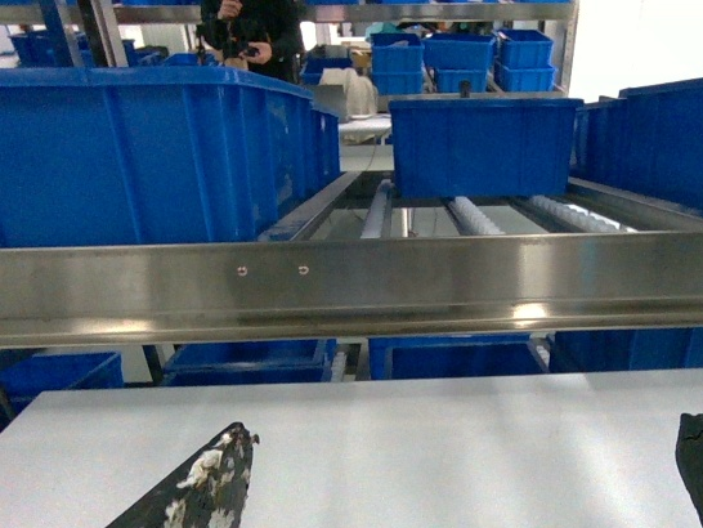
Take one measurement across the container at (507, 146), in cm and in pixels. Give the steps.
Physical size ~ 32.0 cm
Edge pixels: (394, 146), (571, 146)
Size in pixels = 571 - 394 = 177 px
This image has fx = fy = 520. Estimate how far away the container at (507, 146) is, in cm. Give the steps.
Depth = focal length * physical size / size in pixels = 520 * 32.0 / 177 = 94.0 cm
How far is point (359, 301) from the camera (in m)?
0.502
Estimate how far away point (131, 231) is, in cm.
47.4
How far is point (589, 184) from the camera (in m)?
0.931
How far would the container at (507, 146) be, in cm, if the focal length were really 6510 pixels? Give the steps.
Depth = focal length * physical size / size in pixels = 6510 * 32.0 / 177 = 1176.9 cm
